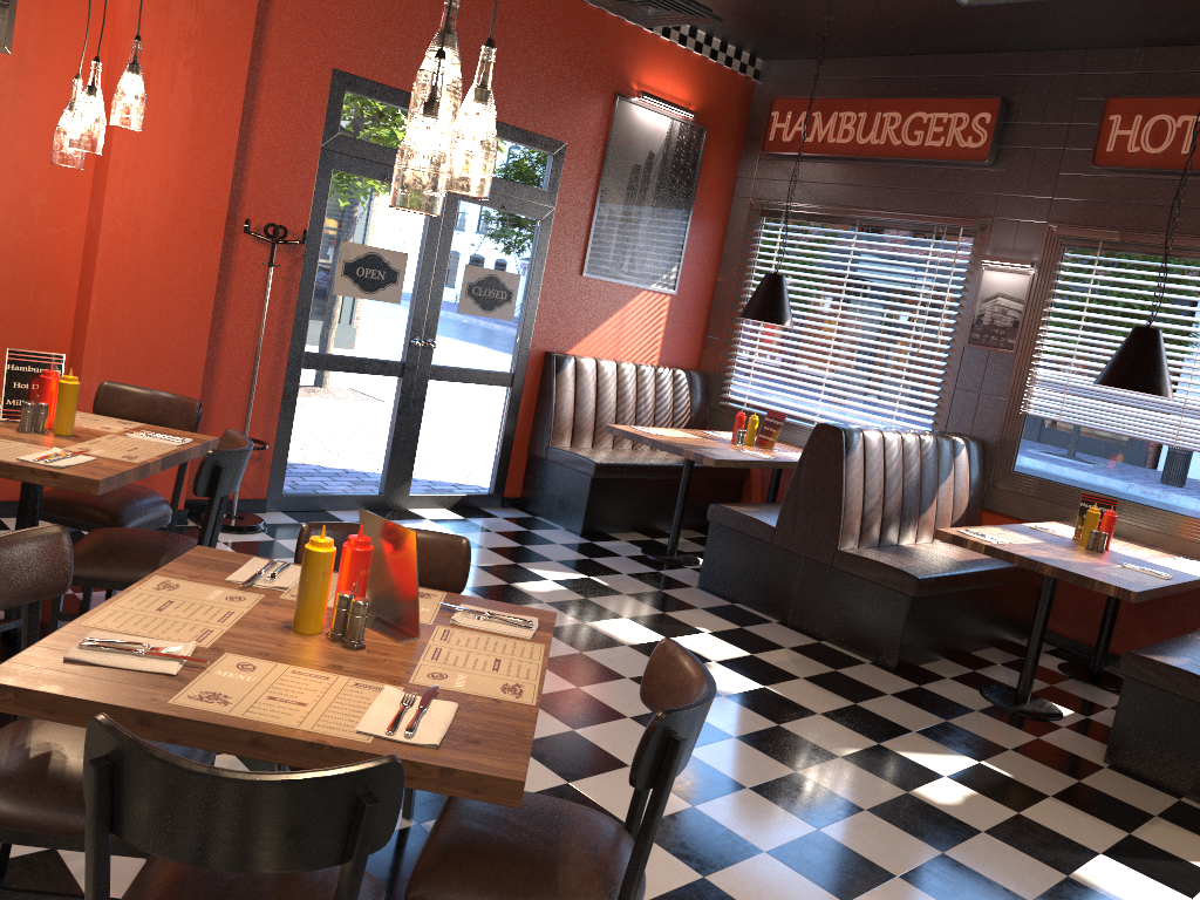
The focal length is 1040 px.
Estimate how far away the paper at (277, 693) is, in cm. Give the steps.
Endpoints: (170, 700), (371, 739)
Actual span ≈ 38.4 cm
Span in the image = sqrt((371 - 170)^2 + (739 - 700)^2) = 205 px
Distance from the camera = focal length * actual span / span in the image = 1040 * 38.4 / 205 = 194.8 cm
